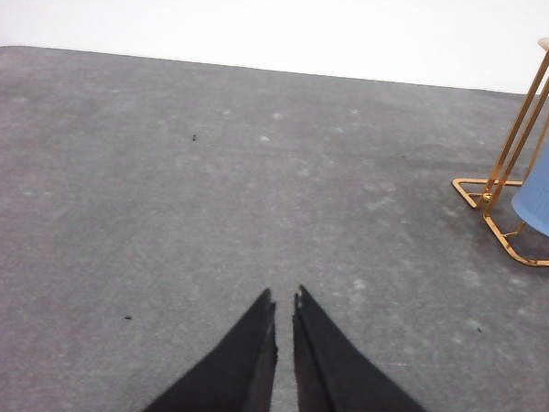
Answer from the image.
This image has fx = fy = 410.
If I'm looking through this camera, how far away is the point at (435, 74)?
0.708 metres.
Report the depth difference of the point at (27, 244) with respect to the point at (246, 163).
-0.129 metres.
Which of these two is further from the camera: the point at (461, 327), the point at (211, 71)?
The point at (211, 71).
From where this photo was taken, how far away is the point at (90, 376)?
0.218 metres.
